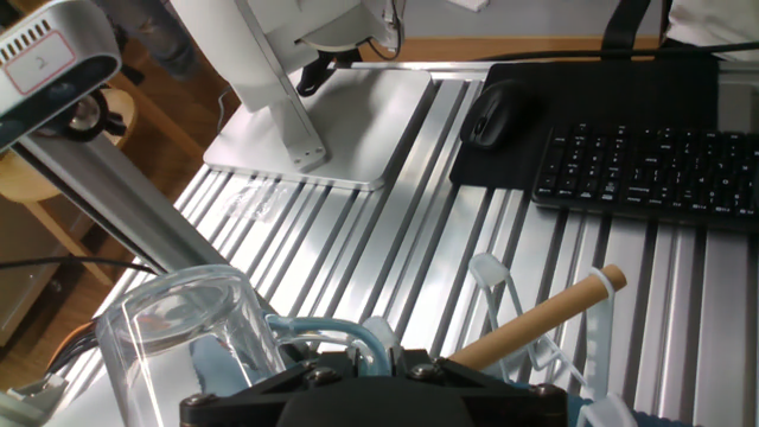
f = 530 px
Q: Starting at the middle of the photo, does the path to the mouse head away from or towards the left border?
A: Away from
Q: Sliding the mouse straight sideways out of the frame, which way is the longer trip, right or left?
A: Left
